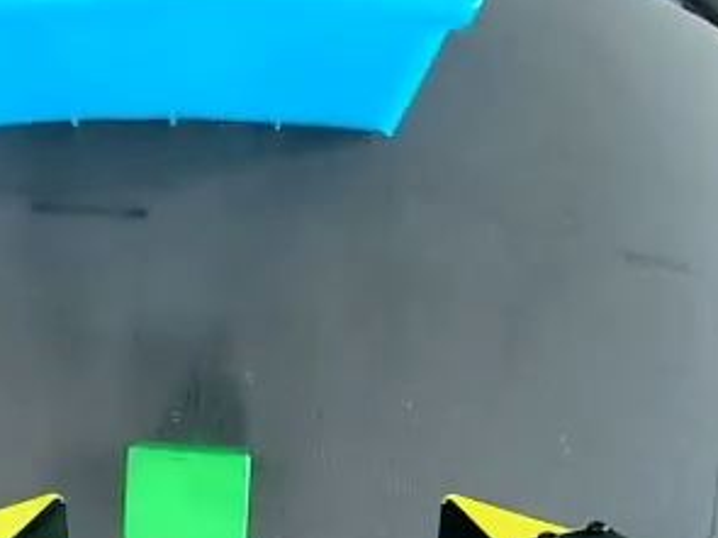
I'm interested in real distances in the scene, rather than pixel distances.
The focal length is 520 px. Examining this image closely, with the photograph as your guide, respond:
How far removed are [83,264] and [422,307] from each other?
103mm

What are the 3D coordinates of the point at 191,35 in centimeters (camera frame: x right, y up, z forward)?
(-4.0, 6.0, 11.5)

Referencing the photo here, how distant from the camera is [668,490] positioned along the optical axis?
0.158 metres

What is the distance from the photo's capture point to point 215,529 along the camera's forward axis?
3.98 inches

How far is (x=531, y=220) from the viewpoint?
173 mm

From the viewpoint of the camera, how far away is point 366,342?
0.149 m

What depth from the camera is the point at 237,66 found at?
13.1 centimetres

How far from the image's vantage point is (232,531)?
10.2cm

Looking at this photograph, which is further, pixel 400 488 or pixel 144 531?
pixel 400 488

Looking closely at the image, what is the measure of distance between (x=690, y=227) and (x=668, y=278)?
0.032 meters

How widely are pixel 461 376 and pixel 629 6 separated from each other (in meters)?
0.232

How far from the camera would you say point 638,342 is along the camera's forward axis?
6.71 inches

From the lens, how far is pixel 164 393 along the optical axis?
5.22 inches

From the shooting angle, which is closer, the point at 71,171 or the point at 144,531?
the point at 144,531

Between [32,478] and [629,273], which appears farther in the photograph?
[629,273]

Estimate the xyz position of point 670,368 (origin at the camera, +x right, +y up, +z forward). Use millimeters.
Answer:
(123, -34, 171)

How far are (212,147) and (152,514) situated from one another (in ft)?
0.361

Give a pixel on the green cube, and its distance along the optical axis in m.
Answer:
[191, 507], 0.101 m
